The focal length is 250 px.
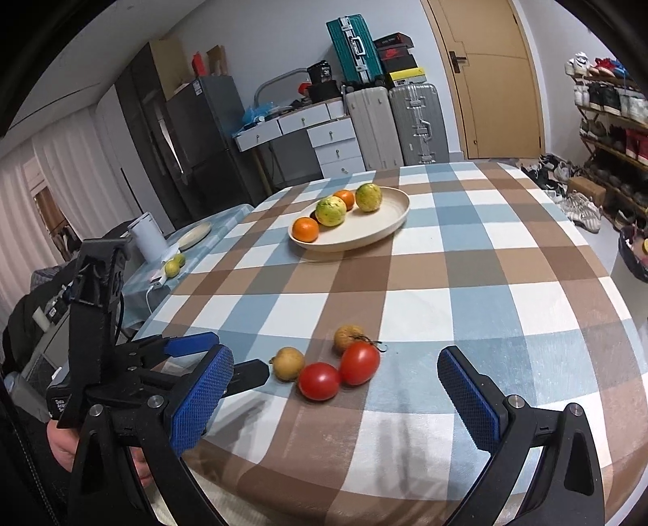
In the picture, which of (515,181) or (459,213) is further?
(515,181)

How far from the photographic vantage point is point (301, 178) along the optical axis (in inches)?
94.92

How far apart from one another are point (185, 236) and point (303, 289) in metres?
0.936

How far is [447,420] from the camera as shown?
0.139 metres

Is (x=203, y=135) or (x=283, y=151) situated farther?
(x=283, y=151)

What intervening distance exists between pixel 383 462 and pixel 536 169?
6.534 ft

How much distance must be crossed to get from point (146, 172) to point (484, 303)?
3443 mm

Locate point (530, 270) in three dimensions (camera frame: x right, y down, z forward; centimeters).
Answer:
(21.6, -1.0, 21.4)

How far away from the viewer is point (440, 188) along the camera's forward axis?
1.408 feet

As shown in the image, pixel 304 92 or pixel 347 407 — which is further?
pixel 304 92

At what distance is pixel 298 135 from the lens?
2115mm

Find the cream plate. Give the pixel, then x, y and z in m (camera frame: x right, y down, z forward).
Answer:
(381,233), at (0.058, -0.059, 0.311)

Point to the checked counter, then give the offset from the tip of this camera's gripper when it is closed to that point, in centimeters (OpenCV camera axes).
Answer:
[466, 259], offset (15.0, -5.9, 13.0)

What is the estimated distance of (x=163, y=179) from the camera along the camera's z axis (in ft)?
7.329

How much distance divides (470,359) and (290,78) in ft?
8.333

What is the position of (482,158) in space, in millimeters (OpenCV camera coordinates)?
(1458, -1199, 1949)

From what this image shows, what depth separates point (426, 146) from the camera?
1558 mm

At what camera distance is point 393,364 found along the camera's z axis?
18.9cm

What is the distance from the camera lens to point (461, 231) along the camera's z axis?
0.998ft
